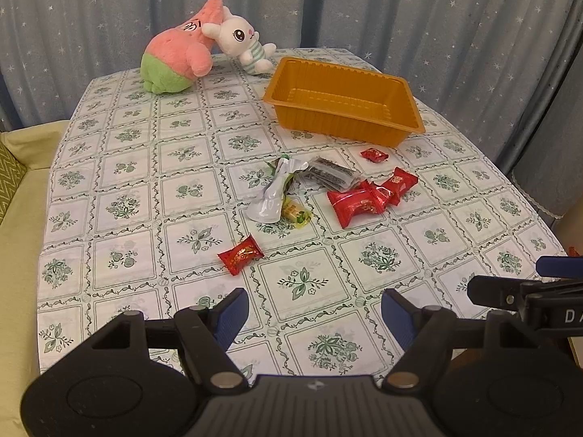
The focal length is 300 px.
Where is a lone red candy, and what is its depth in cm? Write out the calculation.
Pixel: (240, 255)
Edges: (224, 266), (258, 245)
Size in the image = √((258 − 224)² + (266 − 245)²) = 40 px
Real size ≈ 4.5 cm
Depth = focal length × real size / size in the image = 300 × 4.5 / 40 = 33.8 cm
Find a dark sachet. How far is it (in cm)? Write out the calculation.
Pixel: (331, 173)
Edges: (308, 166), (355, 186)
Size in the image = √((355 − 308)² + (186 − 166)²) = 51 px
Real size ≈ 7.4 cm
Depth = focal length × real size / size in the image = 300 × 7.4 / 51 = 43.5 cm
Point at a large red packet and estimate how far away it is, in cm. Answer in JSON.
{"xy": [356, 207], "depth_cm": 38.2}
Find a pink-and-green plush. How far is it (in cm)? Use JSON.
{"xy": [178, 54], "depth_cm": 48.9}
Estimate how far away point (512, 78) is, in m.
1.037
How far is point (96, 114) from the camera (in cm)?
49.0
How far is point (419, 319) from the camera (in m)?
0.096
